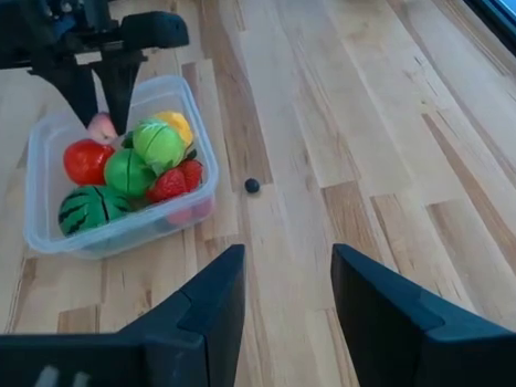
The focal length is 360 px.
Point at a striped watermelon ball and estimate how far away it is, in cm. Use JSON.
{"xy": [93, 206], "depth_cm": 31.9}
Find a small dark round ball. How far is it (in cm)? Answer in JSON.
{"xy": [250, 184], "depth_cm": 38.0}
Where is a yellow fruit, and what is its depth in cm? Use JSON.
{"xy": [177, 121], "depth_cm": 38.7}
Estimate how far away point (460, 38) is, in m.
0.480
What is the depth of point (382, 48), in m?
0.484
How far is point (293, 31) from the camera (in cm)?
52.9
